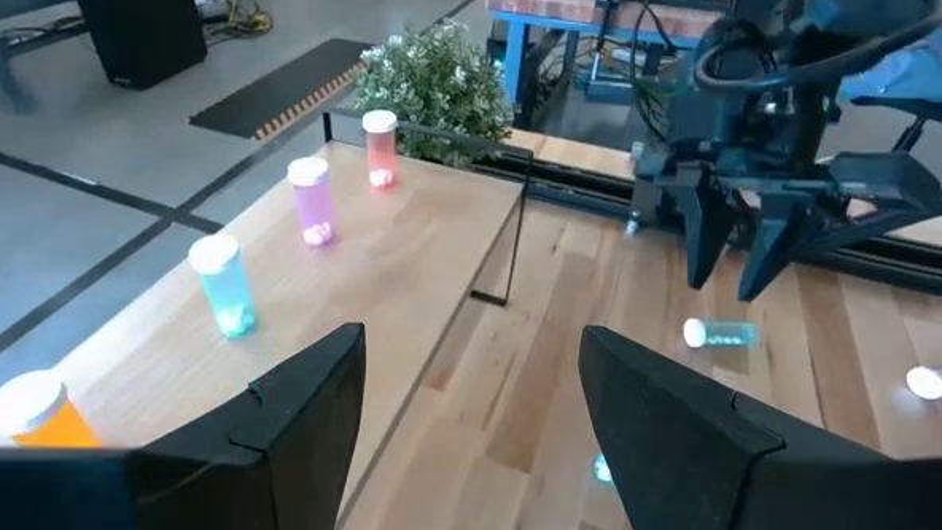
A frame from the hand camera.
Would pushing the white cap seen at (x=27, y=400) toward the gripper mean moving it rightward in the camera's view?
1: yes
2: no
1
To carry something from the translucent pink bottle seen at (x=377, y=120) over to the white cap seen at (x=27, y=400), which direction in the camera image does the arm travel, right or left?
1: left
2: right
1
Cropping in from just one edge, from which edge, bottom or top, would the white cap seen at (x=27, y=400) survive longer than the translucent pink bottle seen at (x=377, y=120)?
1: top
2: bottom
1
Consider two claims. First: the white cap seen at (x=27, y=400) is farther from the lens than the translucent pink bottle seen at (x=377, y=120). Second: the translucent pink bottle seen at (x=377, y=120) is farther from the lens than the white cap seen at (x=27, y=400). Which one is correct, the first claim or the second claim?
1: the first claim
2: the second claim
2
